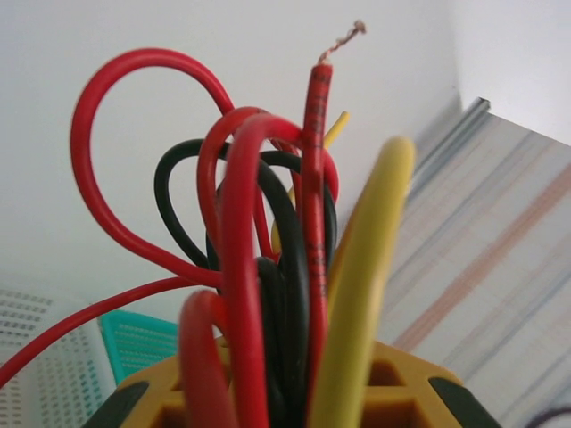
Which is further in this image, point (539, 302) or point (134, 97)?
point (539, 302)

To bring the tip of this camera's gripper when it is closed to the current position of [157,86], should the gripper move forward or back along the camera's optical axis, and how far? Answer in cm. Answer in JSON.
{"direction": "forward", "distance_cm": 39.4}

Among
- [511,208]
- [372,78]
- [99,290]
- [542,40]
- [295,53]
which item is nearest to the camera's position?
[295,53]

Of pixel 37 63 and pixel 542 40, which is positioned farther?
pixel 542 40

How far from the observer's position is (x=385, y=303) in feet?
2.58

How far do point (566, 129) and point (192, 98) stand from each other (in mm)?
1472

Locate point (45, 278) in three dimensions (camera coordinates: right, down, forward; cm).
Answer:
(-38.2, 10.8, 55.7)

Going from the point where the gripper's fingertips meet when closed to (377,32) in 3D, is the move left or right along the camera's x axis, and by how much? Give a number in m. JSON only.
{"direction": "right", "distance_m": 0.177}

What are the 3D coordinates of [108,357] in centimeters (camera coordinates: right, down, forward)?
(-24.3, 20.4, 48.3)

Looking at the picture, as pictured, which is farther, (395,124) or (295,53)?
(395,124)

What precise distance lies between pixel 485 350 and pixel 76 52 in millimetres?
824

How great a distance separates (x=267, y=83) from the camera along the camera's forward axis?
574 millimetres

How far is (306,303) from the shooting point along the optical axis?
0.07m

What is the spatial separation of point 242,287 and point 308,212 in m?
0.02

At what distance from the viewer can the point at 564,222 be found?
68.5 centimetres

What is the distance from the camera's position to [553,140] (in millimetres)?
750

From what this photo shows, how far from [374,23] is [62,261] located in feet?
2.21

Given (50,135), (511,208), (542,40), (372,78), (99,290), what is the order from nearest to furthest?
(50,135), (99,290), (372,78), (511,208), (542,40)

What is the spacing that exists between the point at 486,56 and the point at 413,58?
261 mm

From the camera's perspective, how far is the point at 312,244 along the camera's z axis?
7.0 centimetres

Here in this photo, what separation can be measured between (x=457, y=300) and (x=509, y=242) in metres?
0.16

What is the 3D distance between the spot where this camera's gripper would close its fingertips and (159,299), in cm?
68.3

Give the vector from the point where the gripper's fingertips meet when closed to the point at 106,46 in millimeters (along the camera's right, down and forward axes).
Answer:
(-221, -241, 338)

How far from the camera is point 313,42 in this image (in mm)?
579

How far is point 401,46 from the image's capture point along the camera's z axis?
2.259ft

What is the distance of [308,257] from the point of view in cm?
7.0

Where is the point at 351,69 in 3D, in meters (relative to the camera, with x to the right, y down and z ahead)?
(0.133, -0.270, 0.656)
